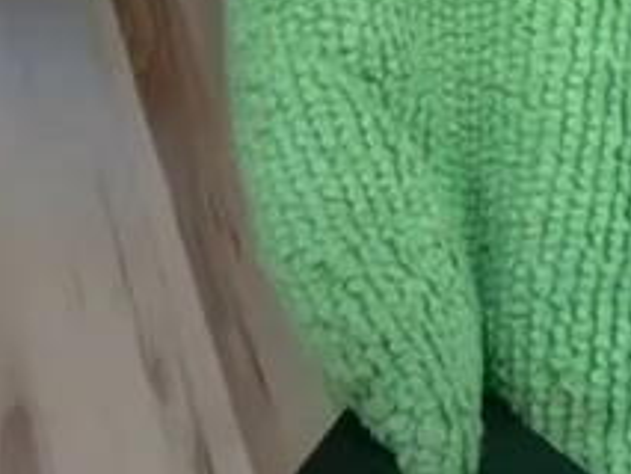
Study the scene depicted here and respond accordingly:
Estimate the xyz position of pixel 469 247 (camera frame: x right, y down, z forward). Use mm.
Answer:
(17, 1, 109)

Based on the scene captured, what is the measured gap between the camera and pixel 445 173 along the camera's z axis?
0.366ft

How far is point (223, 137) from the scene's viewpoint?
0.496 feet

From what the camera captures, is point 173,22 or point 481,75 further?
point 173,22

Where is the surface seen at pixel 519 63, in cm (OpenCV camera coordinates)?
(2.4, -2.0, 11.2)

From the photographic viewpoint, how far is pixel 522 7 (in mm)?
113

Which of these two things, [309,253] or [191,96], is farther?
[191,96]

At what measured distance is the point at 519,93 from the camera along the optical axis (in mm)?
111

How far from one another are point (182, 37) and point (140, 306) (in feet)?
0.148

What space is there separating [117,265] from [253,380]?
0.128 ft

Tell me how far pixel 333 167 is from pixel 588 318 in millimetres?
33

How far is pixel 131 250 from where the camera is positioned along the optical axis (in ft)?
0.535

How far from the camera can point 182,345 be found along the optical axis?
0.151m

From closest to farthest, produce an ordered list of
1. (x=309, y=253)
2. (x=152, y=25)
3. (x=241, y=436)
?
(x=309, y=253) → (x=241, y=436) → (x=152, y=25)

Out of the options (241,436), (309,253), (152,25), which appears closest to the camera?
(309,253)

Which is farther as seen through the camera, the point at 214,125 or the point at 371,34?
the point at 214,125

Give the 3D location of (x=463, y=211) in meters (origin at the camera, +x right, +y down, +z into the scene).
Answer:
(0.017, -0.003, 0.110)

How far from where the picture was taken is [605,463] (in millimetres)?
96

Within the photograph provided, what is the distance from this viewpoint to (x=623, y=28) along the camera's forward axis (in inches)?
4.27

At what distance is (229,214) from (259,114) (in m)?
0.035

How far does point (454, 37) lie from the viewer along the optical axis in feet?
0.383
